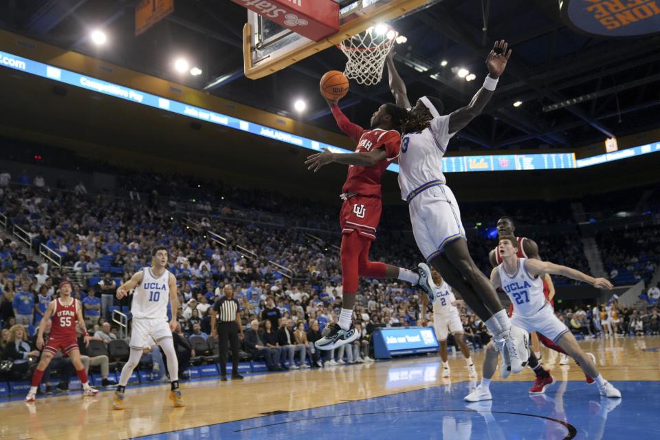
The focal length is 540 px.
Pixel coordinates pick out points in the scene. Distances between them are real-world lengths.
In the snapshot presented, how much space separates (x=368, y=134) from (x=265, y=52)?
2.86 meters

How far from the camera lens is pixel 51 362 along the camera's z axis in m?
9.52

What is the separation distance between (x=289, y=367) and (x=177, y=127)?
11.6 meters

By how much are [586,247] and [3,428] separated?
33224mm

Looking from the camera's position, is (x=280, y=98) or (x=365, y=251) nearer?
(x=365, y=251)

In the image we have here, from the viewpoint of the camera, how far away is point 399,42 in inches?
644

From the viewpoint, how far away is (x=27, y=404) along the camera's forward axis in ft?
25.4

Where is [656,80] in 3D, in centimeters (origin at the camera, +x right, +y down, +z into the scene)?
(1257, -538, 2069)

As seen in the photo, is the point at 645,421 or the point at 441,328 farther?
the point at 441,328

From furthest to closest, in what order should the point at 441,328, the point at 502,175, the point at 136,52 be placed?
the point at 502,175 > the point at 136,52 > the point at 441,328

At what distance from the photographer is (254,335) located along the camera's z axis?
12.7 meters

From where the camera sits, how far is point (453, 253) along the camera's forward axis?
13.3 ft

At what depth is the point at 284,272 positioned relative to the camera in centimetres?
1989

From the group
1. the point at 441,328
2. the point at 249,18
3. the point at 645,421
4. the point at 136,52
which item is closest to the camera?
the point at 645,421

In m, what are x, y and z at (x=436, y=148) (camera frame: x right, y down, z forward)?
(0.88, -0.59, 4.43)

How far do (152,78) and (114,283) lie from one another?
7967 millimetres

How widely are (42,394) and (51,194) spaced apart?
9741 millimetres

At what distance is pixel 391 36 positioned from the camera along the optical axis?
646 cm

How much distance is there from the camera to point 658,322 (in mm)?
23000

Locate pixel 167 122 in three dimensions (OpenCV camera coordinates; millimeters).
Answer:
(-6108, -3654, 20203)

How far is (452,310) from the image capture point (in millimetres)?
9438

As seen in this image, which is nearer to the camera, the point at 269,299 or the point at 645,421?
the point at 645,421

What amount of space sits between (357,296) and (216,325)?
8395 millimetres
